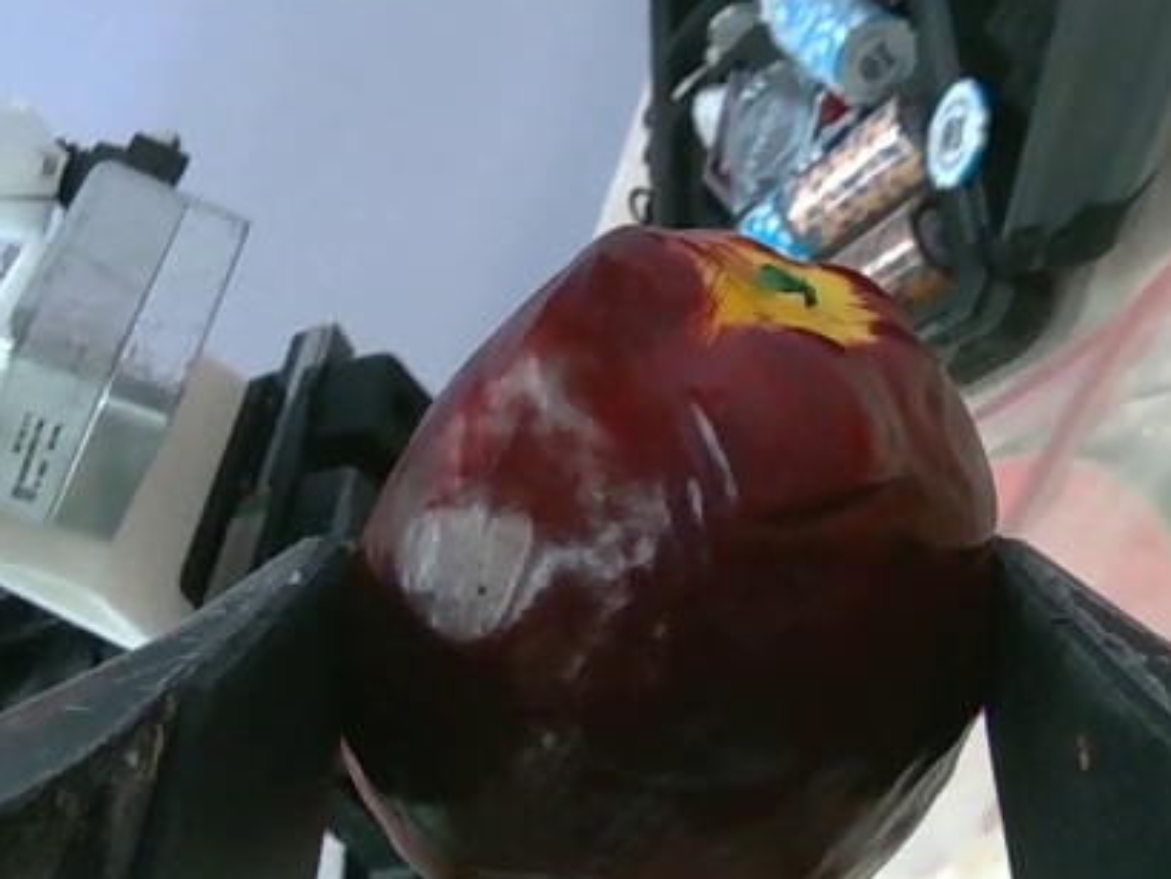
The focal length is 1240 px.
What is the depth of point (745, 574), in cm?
11.4
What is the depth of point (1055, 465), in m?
0.469
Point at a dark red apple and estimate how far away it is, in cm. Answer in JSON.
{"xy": [668, 617], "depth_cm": 11.3}
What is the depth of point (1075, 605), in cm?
11.8
